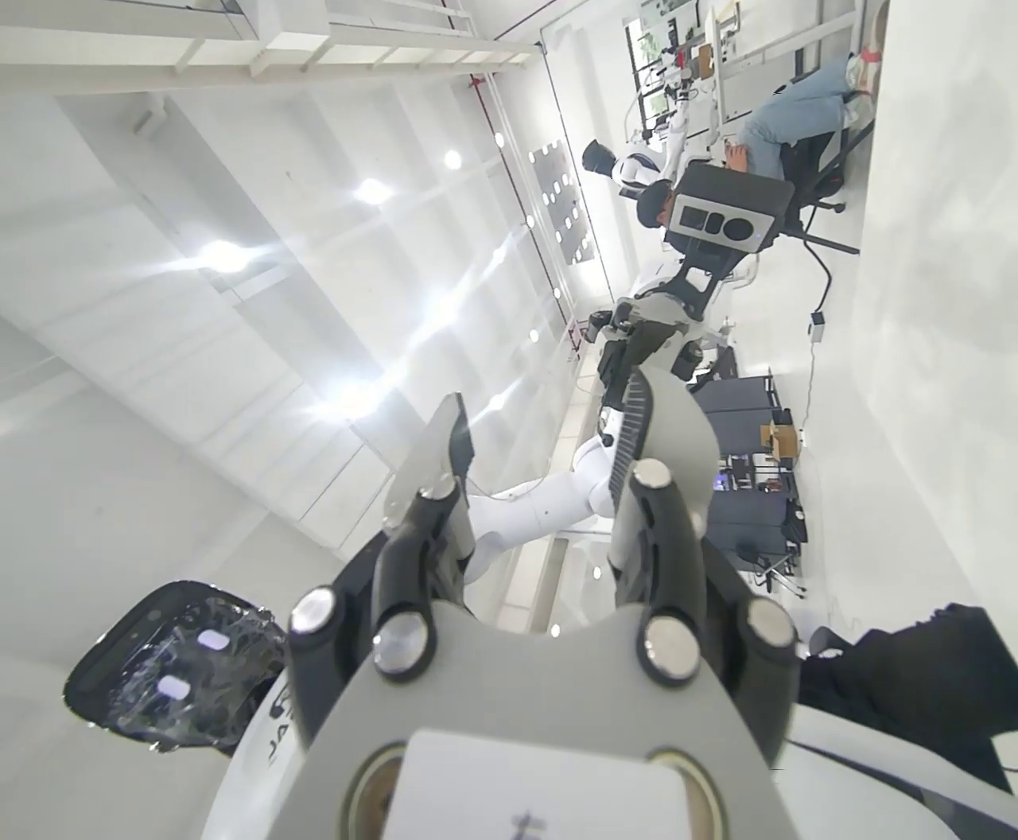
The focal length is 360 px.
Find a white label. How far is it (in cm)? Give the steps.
Position in the image: (461, 786)
Edge pixels: (398, 785), (683, 785)
Apparent size = 683 - 398 = 285 px
Actual size ~ 3.7 cm
Distance from the camera = focal length * actual size / apparent size = 360 * 3.7 / 285 = 4.7 cm
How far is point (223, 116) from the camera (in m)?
3.627
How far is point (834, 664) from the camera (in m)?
0.852
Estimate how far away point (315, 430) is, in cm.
437.9
